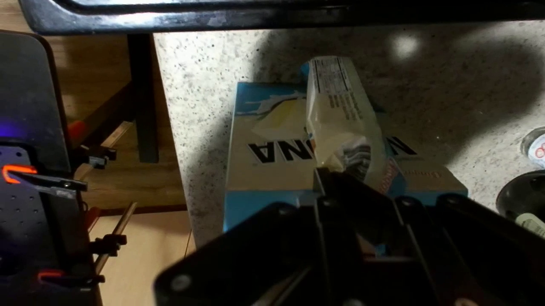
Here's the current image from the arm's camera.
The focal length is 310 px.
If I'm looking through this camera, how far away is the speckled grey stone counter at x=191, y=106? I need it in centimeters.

The speckled grey stone counter at x=191, y=106 has a depth from the camera of 35.6 cm.

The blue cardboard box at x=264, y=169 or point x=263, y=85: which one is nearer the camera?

Of the two, the blue cardboard box at x=264, y=169 and point x=263, y=85, the one nearest the camera is the blue cardboard box at x=264, y=169.

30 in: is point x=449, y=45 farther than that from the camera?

no

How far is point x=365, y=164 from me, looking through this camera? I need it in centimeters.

The estimated depth of point x=365, y=164 from the camera is 17.4 cm.

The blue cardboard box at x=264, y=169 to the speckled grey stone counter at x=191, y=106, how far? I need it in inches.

distance from the blue cardboard box at x=264, y=169 to the speckled grey stone counter at x=191, y=106 is roughly 8.0 in

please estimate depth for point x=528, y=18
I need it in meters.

Along the camera's viewing axis, point x=528, y=18 is 0.282 m out.

